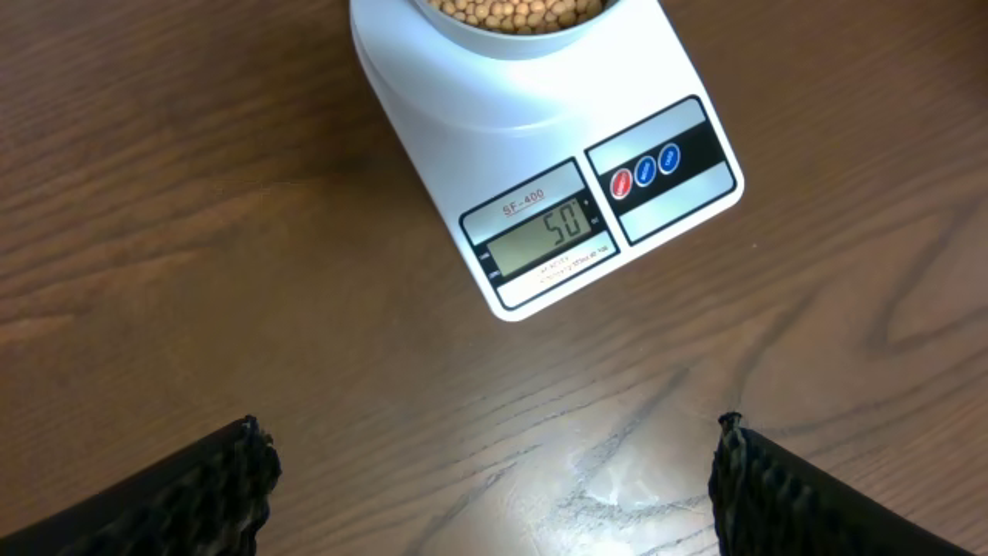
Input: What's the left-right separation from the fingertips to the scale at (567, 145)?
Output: 3.5 cm to the right.
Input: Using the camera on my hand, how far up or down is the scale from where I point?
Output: 2.1 cm up.
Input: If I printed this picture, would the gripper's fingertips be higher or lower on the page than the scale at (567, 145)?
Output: Lower.
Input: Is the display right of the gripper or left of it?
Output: Right.
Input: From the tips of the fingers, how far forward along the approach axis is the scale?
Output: 18.7 cm.
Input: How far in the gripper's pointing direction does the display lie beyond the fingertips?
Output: 17.2 cm.
